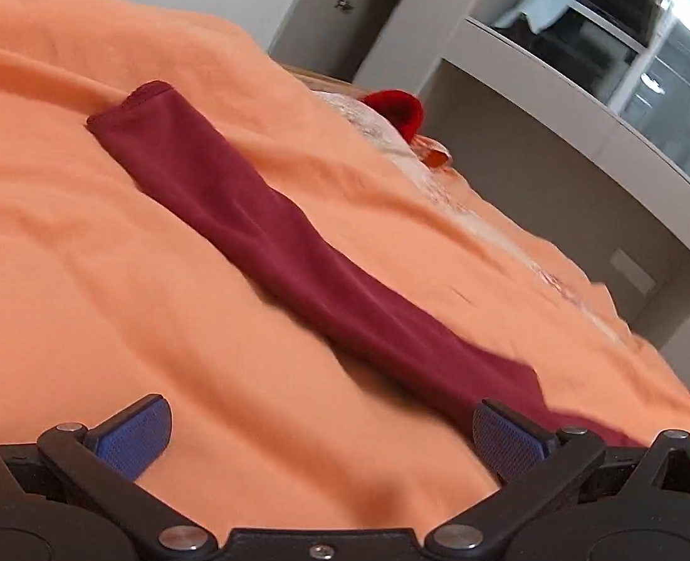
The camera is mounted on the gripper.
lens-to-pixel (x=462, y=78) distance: 1.868 m
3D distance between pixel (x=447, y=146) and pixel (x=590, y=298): 1.348 m
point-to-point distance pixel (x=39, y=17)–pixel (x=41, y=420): 0.294 m
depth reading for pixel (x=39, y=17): 0.247 m
